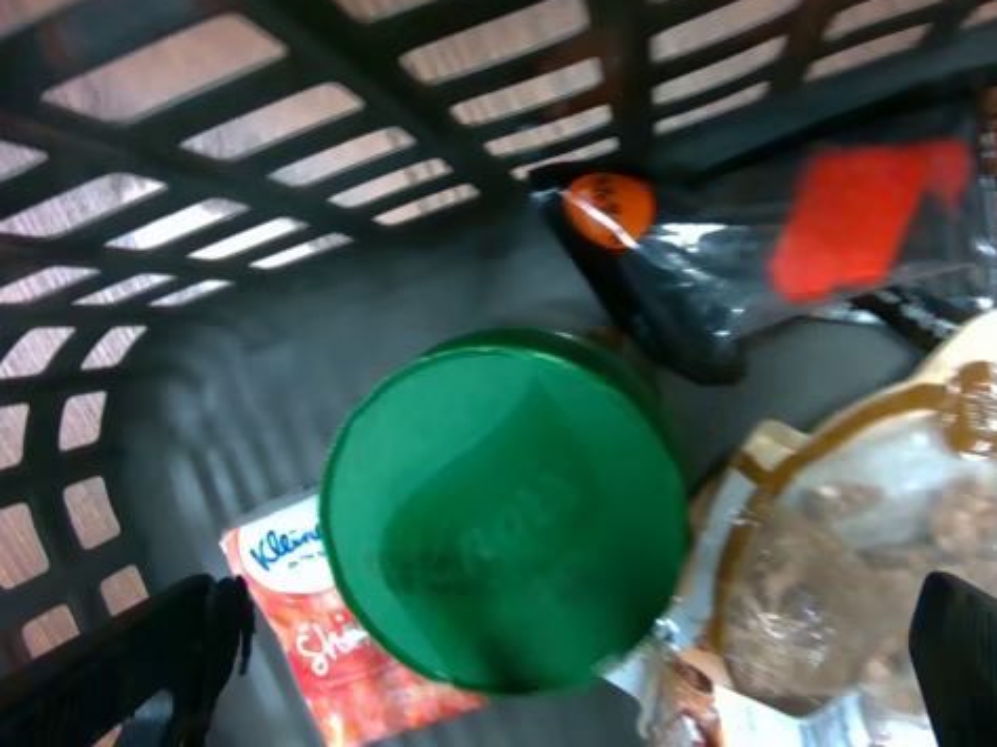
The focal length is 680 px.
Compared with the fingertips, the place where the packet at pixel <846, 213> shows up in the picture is higher.
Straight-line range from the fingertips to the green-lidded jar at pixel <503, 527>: 26mm.
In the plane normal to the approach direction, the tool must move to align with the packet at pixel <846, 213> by 65mm right and 35mm up.
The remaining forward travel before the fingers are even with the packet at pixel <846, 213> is 88mm.
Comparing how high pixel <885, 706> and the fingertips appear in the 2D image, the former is lower.
